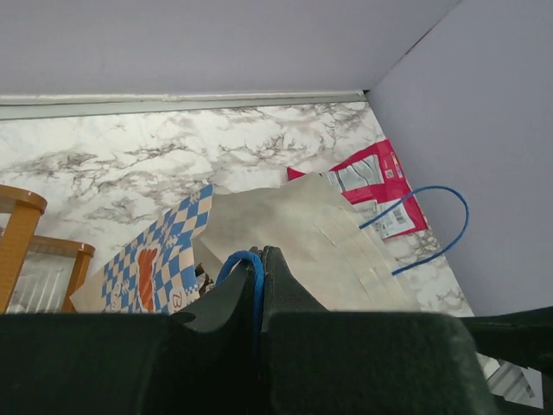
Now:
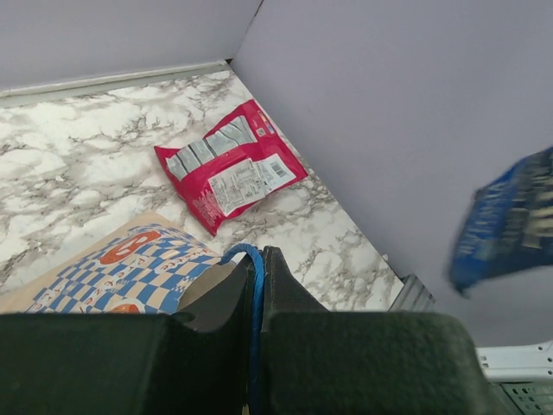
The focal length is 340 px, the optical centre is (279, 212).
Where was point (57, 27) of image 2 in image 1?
[237, 50]
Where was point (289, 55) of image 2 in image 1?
[431, 99]
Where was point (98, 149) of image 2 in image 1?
[240, 160]
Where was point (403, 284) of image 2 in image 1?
[500, 365]
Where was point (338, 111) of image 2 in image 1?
[471, 167]
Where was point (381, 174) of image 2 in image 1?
[504, 242]
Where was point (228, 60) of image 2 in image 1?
[365, 91]
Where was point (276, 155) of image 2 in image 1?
[399, 200]
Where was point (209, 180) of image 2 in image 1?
hidden
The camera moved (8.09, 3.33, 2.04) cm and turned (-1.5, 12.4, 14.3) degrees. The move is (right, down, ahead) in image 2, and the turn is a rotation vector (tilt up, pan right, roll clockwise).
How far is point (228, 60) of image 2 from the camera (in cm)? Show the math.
Same point in image 1: (365, 91)
Lens distortion: small
Corrected for the turn = (365, 91) rotated by (1.5, -12.4, -14.3) degrees = (258, 75)
Disparity in x = 258 - 228 = 30 px
Pixels from centre = 258 - 279 = -21 px
Depth = (focal length × move right - pixels from centre × move ahead) / disparity = (340 × 8.09 - (-21) × 2.04) / 30 = (2750.6 - (-42.84)) / 30 = 2793.44 / 30 = 93.1 cm
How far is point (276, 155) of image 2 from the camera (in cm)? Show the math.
Same point in image 1: (399, 200)
Lens distortion: small
Corrected for the turn = (399, 200) rotated by (1.5, -12.4, -14.3) degrees = (315, 173)
Disparity in x = 315 - 276 = 39 px
Pixels from centre = 315 - 279 = 36 px
Depth = (focal length × move right - pixels from centre × move ahead) / disparity = (340 × 8.09 - 36 × 2.04) / 39 = (2750.6 - 73.44) / 39 = 2677.16 / 39 = 68.6 cm
